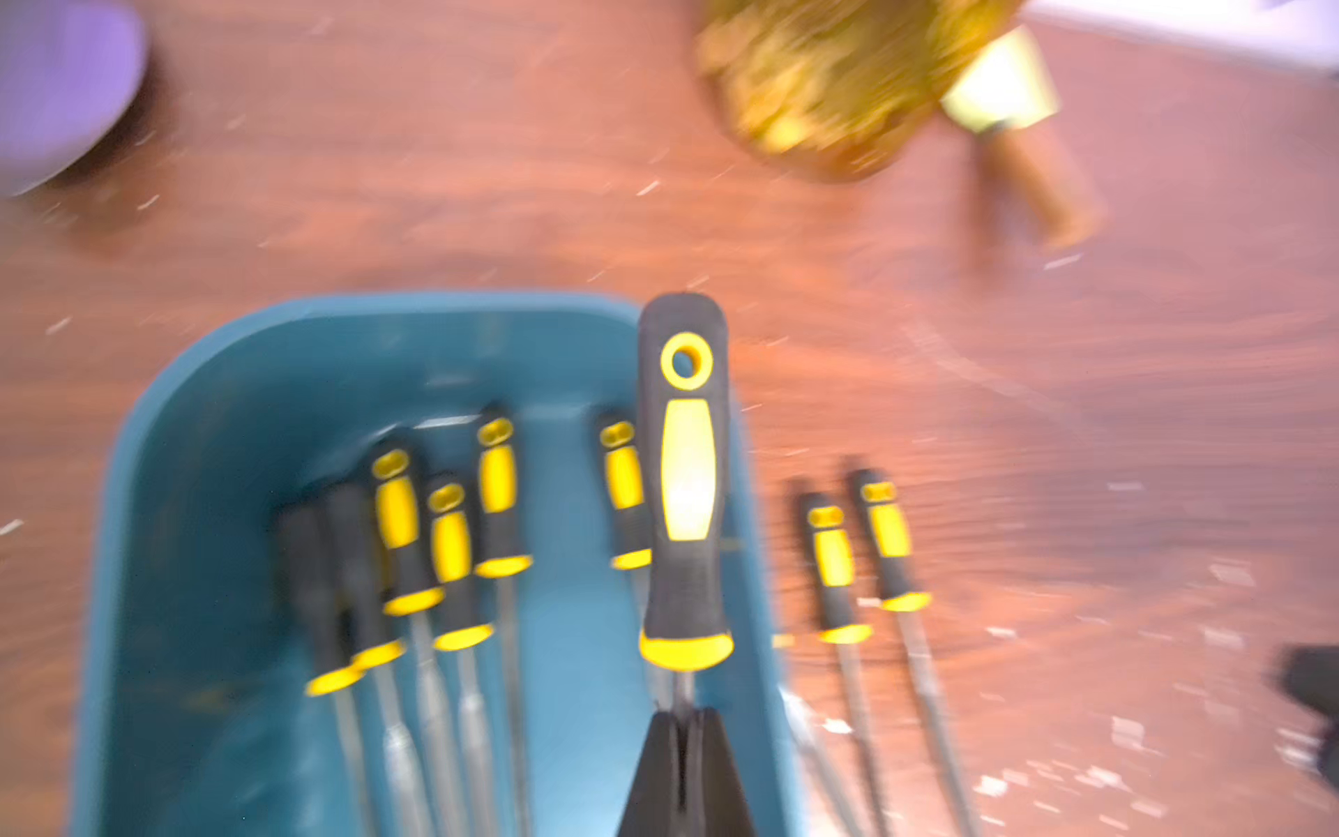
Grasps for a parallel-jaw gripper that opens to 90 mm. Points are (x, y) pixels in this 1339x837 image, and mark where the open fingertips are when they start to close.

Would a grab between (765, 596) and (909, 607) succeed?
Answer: No

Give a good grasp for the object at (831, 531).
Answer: [[800, 470], [850, 673]]

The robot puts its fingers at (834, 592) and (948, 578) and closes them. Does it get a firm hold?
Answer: No

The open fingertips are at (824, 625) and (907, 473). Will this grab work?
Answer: No

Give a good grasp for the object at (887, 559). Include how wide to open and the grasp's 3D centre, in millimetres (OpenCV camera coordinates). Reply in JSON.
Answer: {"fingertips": [[859, 458], [898, 626]], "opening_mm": 75, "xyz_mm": [100, 39, 226]}

